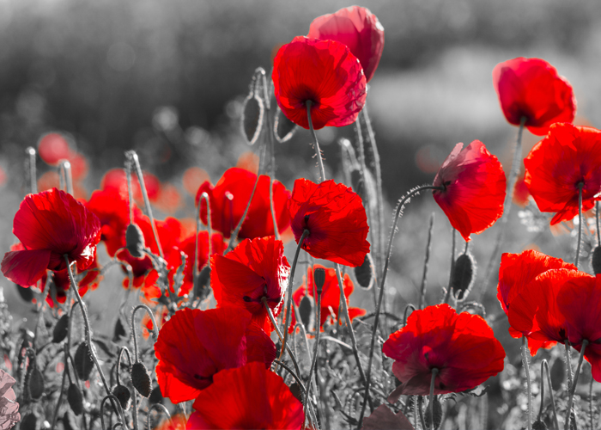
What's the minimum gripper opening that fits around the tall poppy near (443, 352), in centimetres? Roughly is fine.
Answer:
That'd be about 6cm.
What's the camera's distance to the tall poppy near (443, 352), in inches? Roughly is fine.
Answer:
It's about 19in away.
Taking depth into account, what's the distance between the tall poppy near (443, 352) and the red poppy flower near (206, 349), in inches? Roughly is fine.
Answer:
Looks like 5in.
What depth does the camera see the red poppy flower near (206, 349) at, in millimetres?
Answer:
Its depth is about 473mm.
